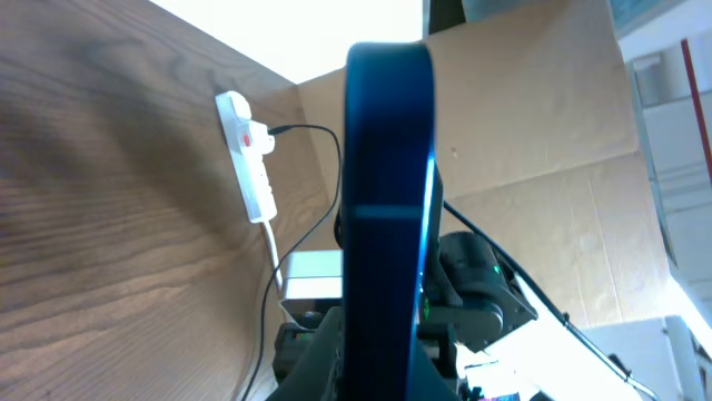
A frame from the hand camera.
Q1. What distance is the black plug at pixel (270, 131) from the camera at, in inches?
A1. Close to 23in.

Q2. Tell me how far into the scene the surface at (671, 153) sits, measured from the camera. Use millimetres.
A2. It's 2907mm away.

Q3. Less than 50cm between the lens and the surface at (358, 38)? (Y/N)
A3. N

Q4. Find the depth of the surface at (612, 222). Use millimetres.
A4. Depth: 889mm.

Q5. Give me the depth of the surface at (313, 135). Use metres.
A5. Somewhere near 1.03m.

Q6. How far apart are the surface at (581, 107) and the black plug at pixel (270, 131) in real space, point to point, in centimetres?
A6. My estimate is 74cm.

